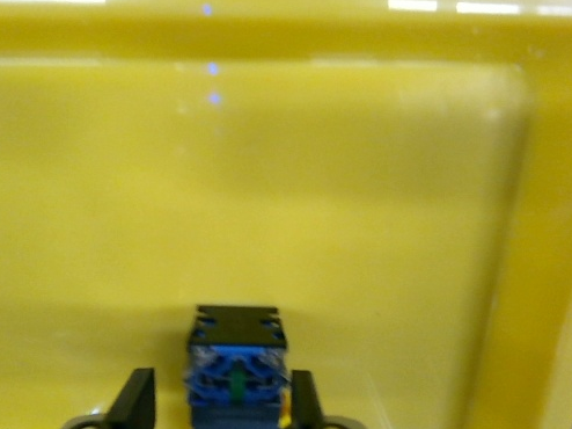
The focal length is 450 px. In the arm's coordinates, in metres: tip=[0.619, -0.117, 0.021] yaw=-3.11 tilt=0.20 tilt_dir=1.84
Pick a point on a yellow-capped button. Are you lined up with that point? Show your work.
Yellow-capped button: at (234, 383)
Where the gripper would land: (224, 394)
Error right in the image ~ 0.004 m
Error up in the image ~ 0.008 m
Image right, in the arm's axes = (cos(yaw), sin(yaw)) = (cos(-3.11), sin(-3.11)) = (-1.000, -0.032)
Image up, in the arm's axes = (-sin(yaw), cos(yaw)) = (0.032, -1.000)
Move = error right * image right + error up * image up = 0.004 * (-1.000, -0.032) + 0.008 * (0.032, -1.000) = (-0.004, -0.008) m
New position = tip + move = (0.619, -0.117) + (-0.004, -0.008) = (0.615, -0.125) m
Distance to move = sqrt((-0.004)**2 + (-0.008)**2) = 0.009 m
Lined up (within 0.02 m)? 0.009 < 0.02, so yes
